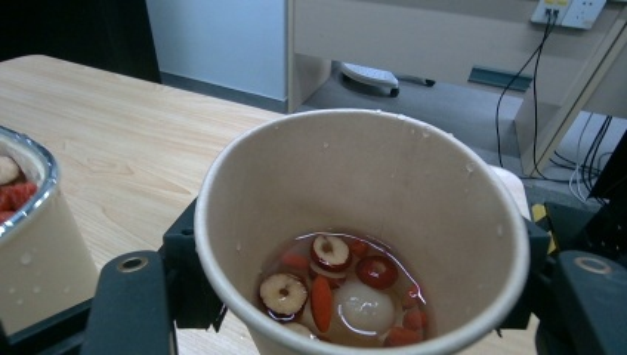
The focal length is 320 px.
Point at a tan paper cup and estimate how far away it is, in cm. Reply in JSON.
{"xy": [345, 169], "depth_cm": 11.6}
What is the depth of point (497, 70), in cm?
121.8
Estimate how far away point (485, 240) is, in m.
0.08
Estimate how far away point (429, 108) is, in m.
1.85
